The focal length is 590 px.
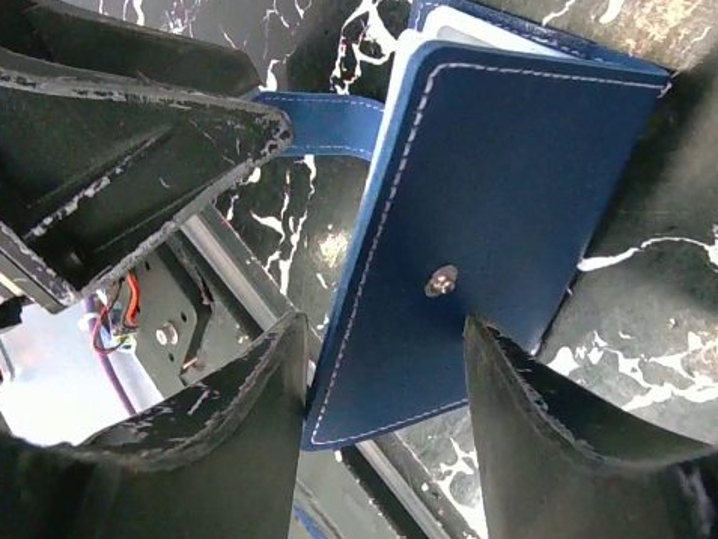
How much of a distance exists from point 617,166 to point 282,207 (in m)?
0.152

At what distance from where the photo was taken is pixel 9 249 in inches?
6.12

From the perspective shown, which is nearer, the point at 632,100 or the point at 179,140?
the point at 632,100

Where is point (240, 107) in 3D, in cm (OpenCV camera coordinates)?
(-3.4, -4.7, 17.2)

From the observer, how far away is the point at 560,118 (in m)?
0.122

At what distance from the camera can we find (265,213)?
27.1 cm

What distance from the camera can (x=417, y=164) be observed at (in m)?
0.109

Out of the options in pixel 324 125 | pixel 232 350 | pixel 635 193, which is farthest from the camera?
pixel 232 350

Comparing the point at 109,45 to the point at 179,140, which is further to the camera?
the point at 109,45

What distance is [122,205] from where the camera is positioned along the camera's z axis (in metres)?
0.175

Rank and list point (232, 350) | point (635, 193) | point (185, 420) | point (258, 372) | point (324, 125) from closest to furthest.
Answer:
point (185, 420) → point (258, 372) → point (635, 193) → point (324, 125) → point (232, 350)

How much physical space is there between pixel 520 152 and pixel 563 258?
5.0cm

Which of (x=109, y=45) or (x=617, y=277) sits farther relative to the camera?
(x=109, y=45)

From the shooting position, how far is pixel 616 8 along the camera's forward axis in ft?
0.467

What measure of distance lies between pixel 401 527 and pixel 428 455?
0.162ft

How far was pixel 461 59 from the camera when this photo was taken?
99 millimetres

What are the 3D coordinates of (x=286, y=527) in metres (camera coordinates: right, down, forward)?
(-0.014, 0.051, 0.119)

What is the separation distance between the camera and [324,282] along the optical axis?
0.839ft

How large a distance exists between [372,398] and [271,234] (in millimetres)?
138

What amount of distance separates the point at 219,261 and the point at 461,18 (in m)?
0.191

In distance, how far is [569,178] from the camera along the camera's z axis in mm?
138

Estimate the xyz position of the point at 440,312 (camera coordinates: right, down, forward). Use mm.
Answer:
(20, 10, 143)

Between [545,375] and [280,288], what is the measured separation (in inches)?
7.62
